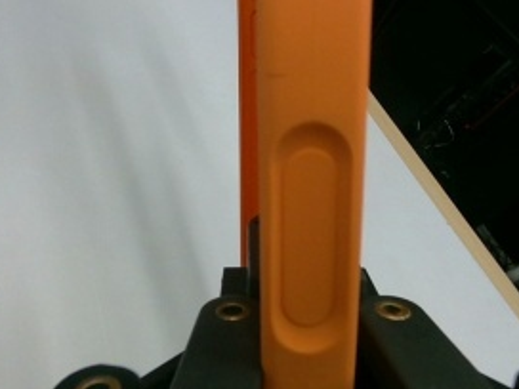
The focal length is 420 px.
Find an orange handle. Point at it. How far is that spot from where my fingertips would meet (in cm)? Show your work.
Where the fingertips would meet: at (287, 244), depth ≈ 11.2 cm
Orange handle: at (313, 33), depth ≈ 4.9 cm
Ahead = object depth - fingertip depth = 4.9 - 11.2 = -6.3 cm
Right of the fingertips ≈ -0.2 cm
Down from the fingertips ≈ -2.9 cm
Distance = √(ahead² + right² + down²) = √((-6.3)² + (-0.2)² + (-2.9)²) = 6.9 cm
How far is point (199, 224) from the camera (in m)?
0.264
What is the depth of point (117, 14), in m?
0.363
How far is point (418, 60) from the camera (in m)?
1.471
